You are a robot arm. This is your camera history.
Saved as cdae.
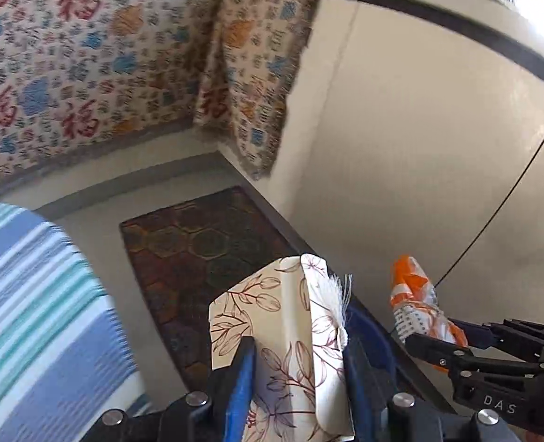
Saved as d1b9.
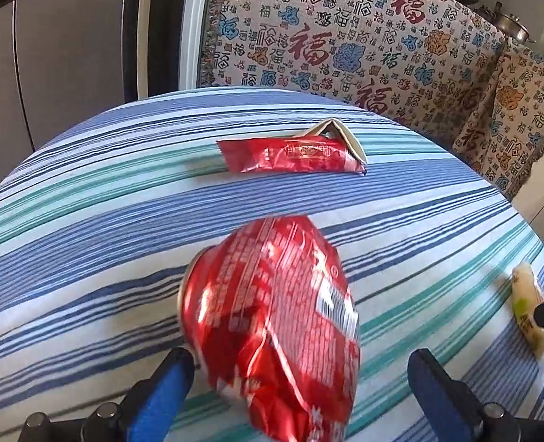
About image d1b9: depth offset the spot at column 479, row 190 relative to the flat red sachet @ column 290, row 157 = 8.2 centimeters
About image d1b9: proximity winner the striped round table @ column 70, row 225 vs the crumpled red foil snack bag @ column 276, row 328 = The crumpled red foil snack bag
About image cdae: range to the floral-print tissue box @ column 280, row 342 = 10.2 centimeters
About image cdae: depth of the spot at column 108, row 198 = 93.3 centimeters
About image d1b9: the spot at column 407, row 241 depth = 19.5 centimeters
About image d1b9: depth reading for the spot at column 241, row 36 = 69.2 centimeters
